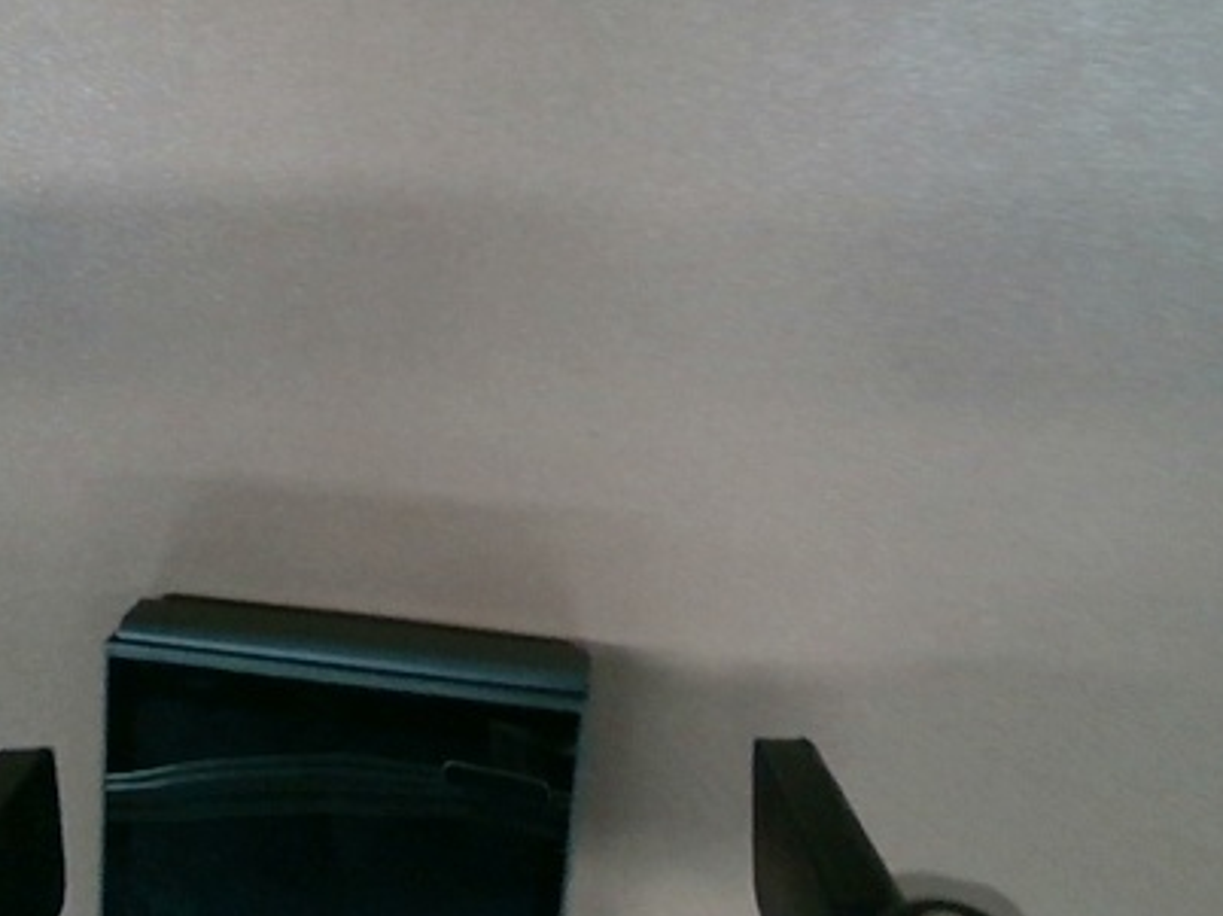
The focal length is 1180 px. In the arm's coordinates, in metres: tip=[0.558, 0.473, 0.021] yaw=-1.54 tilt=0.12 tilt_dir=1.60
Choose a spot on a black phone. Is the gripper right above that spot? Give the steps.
Black phone: at (342, 850)
Where the gripper would land: (410, 757)
Gap right in the image: about -0.010 m
Gap up in the image: about -0.016 m
Image right, in the arm's axes = (cos(yaw), sin(yaw)) = (cos(-1.54), sin(-1.54)) = (0.031, -1.000)
Image up, in the arm's axes = (-sin(yaw), cos(yaw)) = (1.000, 0.031)
Move = gap right * image right + gap up * image up = -0.010 * (0.031, -1.000) + (-0.016) * (1.000, 0.031) = (-0.016, 0.010) m
New position = tip + move = (0.558, 0.473) + (-0.016, 0.010) = (0.542, 0.483) m
Length of the move = sqrt((-0.016)^2 + 0.010^2) = 0.019 m
Lined up (within 0.02 m)? 0.019 < 0.02, so yes
